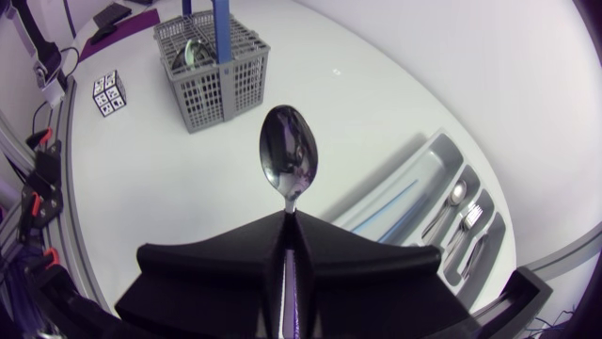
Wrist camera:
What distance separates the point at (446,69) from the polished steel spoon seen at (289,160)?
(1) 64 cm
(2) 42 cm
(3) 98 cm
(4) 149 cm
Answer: 1
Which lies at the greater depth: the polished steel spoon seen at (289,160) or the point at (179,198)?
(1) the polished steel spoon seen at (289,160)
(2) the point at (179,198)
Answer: 2
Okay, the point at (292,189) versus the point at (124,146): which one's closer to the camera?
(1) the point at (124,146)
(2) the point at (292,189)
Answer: 2
